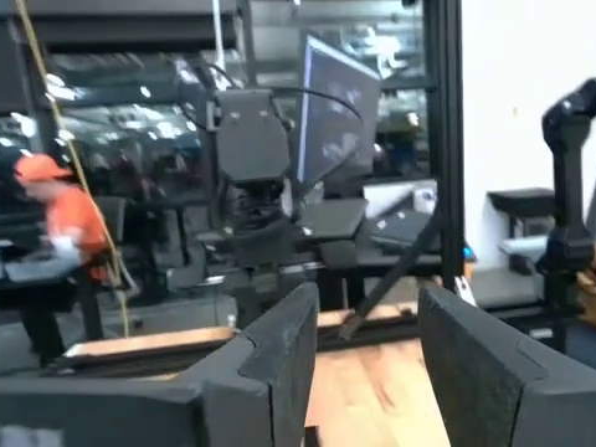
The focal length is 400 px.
<question>What's the depth to the surface at (x=45, y=343) in m?</question>
<answer>2.23</answer>
<question>Check which of the surface at (x=309, y=297) and the surface at (x=129, y=268) is farther from the camera.</question>
<answer>surface at (x=129, y=268)</answer>
<question>Say how far the surface at (x=93, y=316) is from the surface at (x=309, y=297). Report lengths in m.</question>
<answer>2.44</answer>
<question>How far is the surface at (x=113, y=96) from me, looking through this camera in m?</question>
<answer>3.14</answer>
<question>Depth-wise, the surface at (x=324, y=371) or the surface at (x=93, y=316): which comes first?</question>
<answer>surface at (x=324, y=371)</answer>
<question>Taking depth into account, what's the distance between the surface at (x=324, y=371) and the surface at (x=90, y=119) in m?</question>
<answer>3.19</answer>
